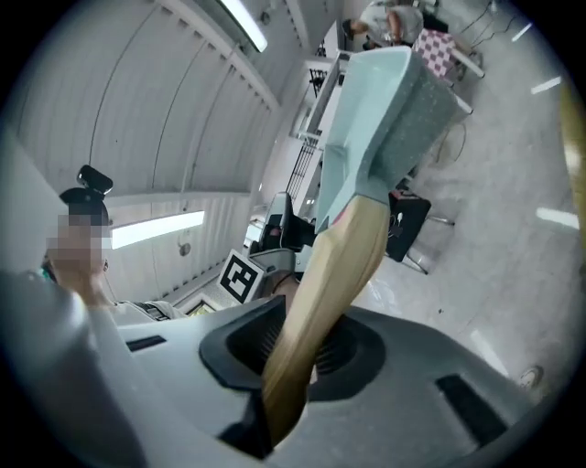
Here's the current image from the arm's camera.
<question>Distance from camera to the surface at (258, 145) minus distance to the surface at (207, 212): what is it?</question>
<answer>by 1.5 ft</answer>
<question>Distance from camera to the surface at (188, 174) minus distance to the surface at (389, 252): what is it?</question>
<answer>by 1.7 ft</answer>
<question>Distance from camera to the surface at (287, 185) minus distance to the surface at (188, 154): what is it?</question>
<answer>by 22.3 ft</answer>
<question>From the camera's point of view, is the surface at (305, 174) more than 20 ft away? Reply YES or NO.</question>
<answer>YES</answer>
